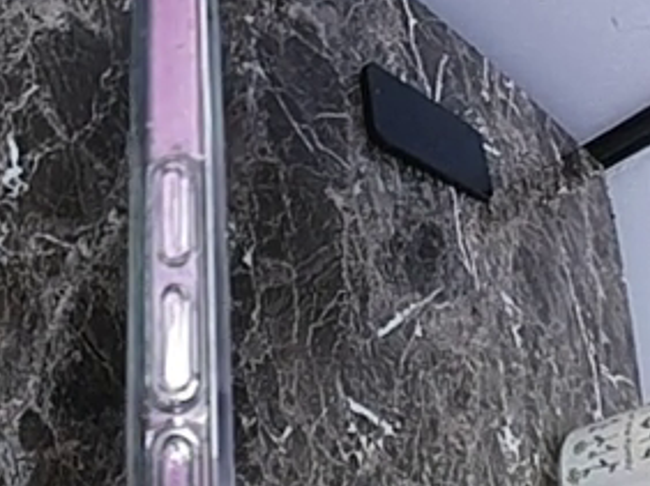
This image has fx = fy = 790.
Given point <263, 240> and point <542, 291>, return the one closer to the camera.
Point <263, 240>

How far is point <386, 388> from where the picture was taken, in centimetres?
45.8 cm

Which has the lower depth value, point <132, 418> or point <17, 123>?
Point <132, 418>

